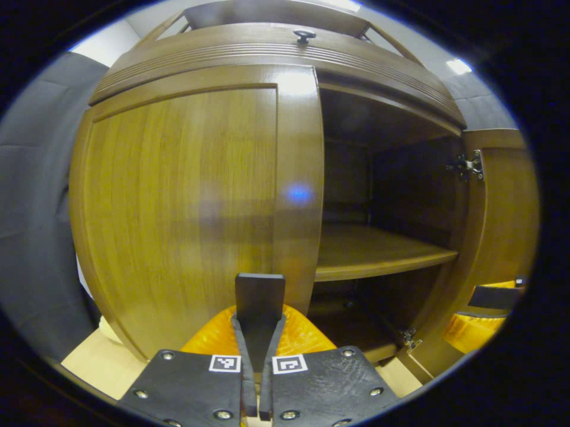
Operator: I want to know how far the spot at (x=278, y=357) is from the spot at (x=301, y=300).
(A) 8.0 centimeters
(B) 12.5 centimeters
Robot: A
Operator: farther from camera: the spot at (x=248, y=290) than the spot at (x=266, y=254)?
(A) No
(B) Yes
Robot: A
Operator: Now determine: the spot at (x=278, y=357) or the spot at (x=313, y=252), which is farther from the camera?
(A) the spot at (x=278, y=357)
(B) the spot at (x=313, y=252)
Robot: B
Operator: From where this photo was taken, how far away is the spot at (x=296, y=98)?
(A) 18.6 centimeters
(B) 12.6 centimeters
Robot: B
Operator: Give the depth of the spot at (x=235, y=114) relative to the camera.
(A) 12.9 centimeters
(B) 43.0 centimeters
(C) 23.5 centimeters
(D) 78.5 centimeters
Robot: A
